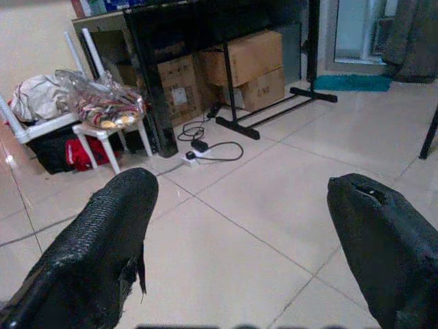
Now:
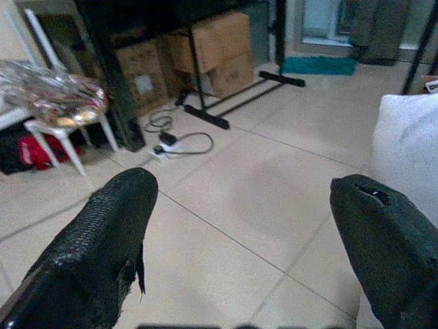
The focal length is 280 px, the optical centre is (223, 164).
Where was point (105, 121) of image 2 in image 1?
[142, 128]
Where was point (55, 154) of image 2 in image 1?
[94, 157]
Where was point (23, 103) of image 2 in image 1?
[73, 109]
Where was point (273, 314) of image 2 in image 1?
[299, 314]
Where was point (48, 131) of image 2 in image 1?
[91, 133]
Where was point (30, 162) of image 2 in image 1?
[73, 162]
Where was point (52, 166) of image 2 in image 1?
[91, 168]
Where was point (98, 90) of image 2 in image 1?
[139, 97]
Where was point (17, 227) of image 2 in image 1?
[57, 219]
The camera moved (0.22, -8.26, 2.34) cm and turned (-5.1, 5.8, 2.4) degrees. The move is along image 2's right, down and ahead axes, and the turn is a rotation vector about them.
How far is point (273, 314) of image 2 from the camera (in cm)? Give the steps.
Same point in image 1: (299, 314)
Lens distortion: small
Without the rotation = (299, 314) rotated by (5.1, -5.8, -2.4) degrees = (272, 278)
Parallax in y = 278 - 314 = -36 px
Pixels from centre = 278 - 164 = 114 px
Depth = (focal length · move down - pixels from centre · move ahead) / parallax = (280 · (-8.26) - 114 · 2.34) / (-36) = (-2312.8 - 266.76) / (-36) = -2579.56 / (-36) = 71.7 cm
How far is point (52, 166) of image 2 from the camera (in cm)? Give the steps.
Same point in image 1: (91, 168)
Lens distortion: small
Without the rotation = (91, 168) rotated by (5.1, -5.8, -2.4) degrees = (54, 149)
Parallax in y = 149 - 166 = -17 px
Pixels from centre = 149 - 164 = -15 px
Depth = (focal length · move down - pixels from centre · move ahead) / parallax = (280 · (-8.26) - (-15) · 2.34) / (-17) = (-2312.8 - (-35.1)) / (-17) = -2277.7 / (-17) = 134.0 cm
